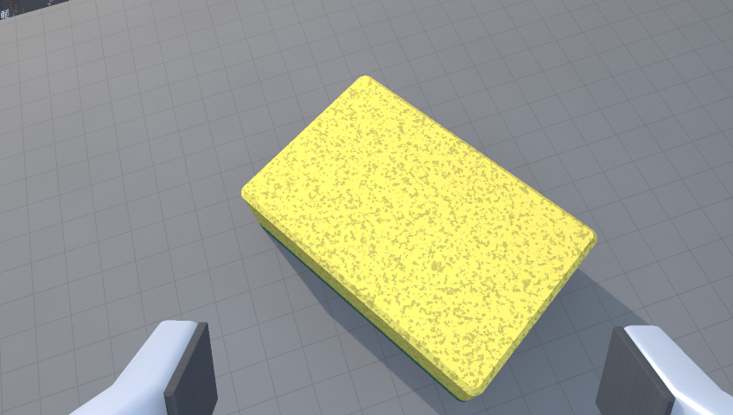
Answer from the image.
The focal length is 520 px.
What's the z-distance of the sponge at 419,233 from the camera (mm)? About 184 millimeters.
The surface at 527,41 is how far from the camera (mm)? About 258 millimeters.
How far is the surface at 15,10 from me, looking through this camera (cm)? About 156.5 centimeters.
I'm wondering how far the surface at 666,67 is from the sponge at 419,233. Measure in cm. About 16.0 centimeters.
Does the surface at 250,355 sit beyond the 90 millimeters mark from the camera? Yes.
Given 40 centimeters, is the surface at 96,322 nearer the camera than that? Yes.
